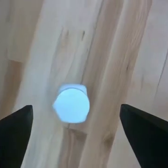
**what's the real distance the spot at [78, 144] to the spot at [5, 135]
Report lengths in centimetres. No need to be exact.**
20 cm

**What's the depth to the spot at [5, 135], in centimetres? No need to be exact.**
6 cm

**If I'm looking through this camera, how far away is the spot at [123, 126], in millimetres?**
106 mm

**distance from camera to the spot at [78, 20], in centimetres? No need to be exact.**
26 cm

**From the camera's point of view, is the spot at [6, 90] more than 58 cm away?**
nope

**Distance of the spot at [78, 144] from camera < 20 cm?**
nope

